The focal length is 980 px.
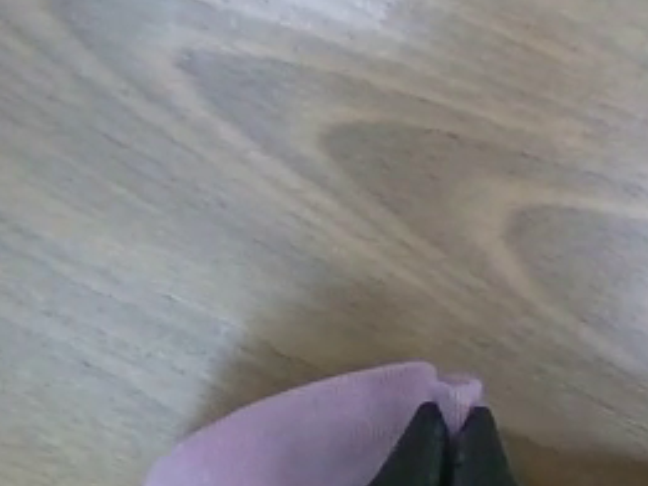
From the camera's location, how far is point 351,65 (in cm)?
17.1

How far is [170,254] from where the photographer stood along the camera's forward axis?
7.07 inches

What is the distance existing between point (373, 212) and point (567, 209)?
3.5cm

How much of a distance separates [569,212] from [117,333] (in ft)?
0.276

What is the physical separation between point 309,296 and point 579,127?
0.187ft

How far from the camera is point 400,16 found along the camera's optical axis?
169 mm

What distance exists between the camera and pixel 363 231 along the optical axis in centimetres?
17.5

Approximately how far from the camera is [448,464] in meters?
0.121

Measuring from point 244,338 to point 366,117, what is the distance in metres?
0.046

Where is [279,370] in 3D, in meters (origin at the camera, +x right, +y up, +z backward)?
(-0.008, -0.024, -0.181)

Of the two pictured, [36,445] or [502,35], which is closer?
[502,35]

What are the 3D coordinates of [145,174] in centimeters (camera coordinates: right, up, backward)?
(-3.0, 1.2, -17.8)

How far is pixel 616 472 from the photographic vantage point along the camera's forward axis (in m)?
0.178

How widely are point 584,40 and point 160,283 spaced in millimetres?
86

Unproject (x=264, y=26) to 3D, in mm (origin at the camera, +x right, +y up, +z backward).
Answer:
(-9, 37, -171)

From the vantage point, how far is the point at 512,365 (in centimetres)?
17.7

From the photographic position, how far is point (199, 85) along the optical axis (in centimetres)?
17.4

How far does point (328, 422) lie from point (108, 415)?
4.1cm

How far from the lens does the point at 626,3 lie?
164mm
